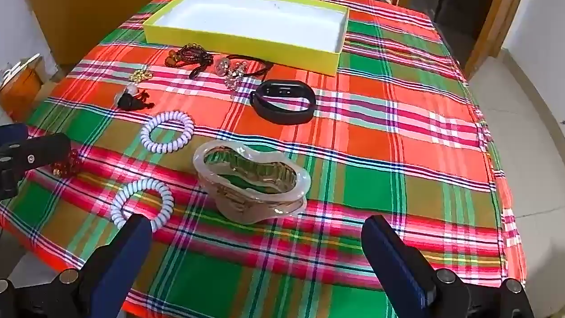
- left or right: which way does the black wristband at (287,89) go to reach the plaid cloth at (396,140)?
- right
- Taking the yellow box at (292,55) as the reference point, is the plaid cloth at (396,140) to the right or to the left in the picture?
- right
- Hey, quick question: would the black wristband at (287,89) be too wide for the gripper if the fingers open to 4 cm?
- yes
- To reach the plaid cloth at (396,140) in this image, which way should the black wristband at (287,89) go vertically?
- down
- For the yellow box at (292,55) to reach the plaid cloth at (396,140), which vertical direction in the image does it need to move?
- down
